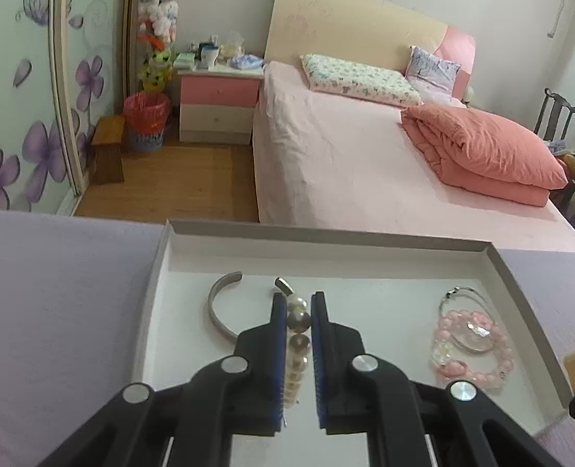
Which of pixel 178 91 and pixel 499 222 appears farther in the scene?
pixel 178 91

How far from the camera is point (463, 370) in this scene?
206 millimetres

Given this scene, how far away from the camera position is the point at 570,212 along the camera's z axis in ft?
5.786

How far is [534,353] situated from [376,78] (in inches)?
68.37

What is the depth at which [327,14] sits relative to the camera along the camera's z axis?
5.214 ft

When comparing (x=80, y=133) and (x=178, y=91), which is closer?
(x=80, y=133)

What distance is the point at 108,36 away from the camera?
127.7 centimetres

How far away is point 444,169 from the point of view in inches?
43.56

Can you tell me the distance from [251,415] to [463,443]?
46 millimetres

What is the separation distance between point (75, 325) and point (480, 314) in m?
0.339

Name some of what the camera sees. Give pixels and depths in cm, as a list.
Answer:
- cuff [213, 305]: 23.0 cm

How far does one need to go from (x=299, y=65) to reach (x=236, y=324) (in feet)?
6.239

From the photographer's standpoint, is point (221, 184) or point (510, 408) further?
point (221, 184)

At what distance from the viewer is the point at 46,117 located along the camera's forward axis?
91.7 cm

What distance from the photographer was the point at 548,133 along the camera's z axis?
73.49 inches

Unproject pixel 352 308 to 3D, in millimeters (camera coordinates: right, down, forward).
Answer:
(52, 61, 251)

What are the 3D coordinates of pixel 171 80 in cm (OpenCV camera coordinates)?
(-68.0, -87.7, 161.1)

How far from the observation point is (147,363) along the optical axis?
6.84 inches
